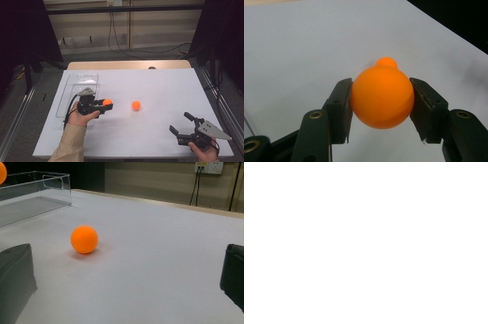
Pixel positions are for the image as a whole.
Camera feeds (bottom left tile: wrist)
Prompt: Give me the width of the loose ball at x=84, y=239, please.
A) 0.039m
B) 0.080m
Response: A

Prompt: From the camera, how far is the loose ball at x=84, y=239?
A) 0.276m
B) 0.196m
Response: A

